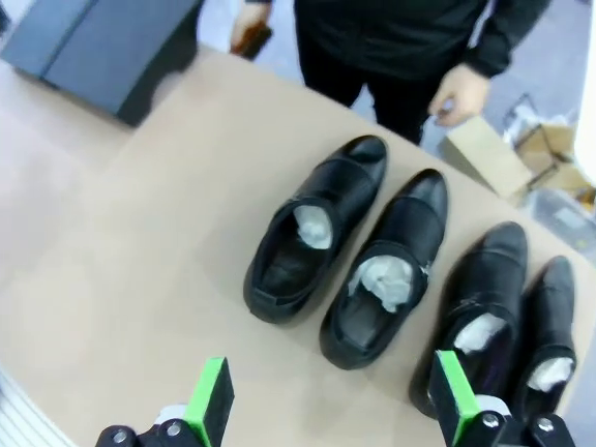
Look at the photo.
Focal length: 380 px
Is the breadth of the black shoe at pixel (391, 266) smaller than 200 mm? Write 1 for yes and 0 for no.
1

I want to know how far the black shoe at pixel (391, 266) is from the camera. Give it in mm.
387

